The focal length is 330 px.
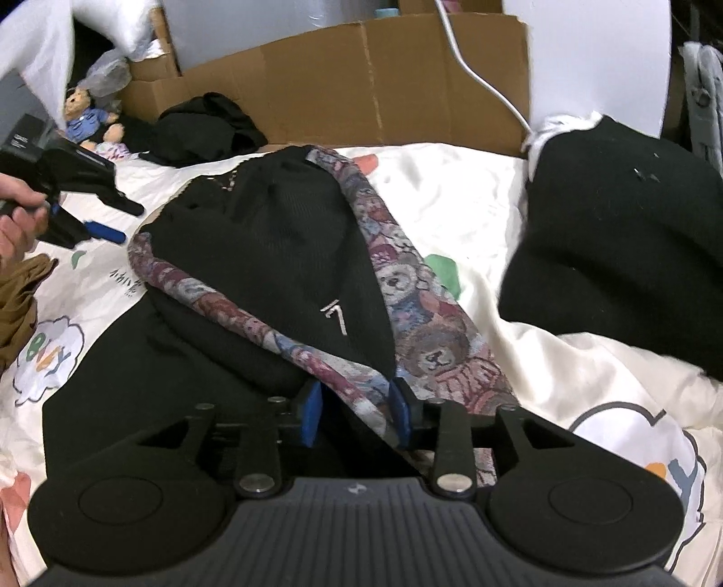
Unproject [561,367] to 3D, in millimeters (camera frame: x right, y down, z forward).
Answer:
(118, 36, 168)

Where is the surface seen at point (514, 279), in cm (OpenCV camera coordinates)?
(11.7, -1.9, 23.3)

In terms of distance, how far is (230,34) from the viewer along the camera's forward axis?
0.497 metres

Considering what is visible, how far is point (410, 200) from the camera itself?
335 mm

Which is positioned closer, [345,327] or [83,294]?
[345,327]

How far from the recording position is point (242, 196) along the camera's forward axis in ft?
1.180

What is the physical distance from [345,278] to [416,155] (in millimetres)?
228

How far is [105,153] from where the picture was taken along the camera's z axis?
2.131 ft

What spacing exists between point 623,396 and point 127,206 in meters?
0.449

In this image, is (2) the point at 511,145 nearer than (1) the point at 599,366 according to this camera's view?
No

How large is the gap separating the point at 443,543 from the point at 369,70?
538 millimetres

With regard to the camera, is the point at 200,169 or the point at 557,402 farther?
the point at 200,169

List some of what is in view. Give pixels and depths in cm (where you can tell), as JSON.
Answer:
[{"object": "black garment", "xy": [271, 253]}, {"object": "bed", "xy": [520, 361], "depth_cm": 18.0}]

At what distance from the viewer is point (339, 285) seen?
0.246m

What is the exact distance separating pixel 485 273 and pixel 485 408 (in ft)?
0.413

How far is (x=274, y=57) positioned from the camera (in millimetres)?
462

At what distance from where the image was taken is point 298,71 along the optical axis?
467 millimetres

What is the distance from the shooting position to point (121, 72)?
55.1cm
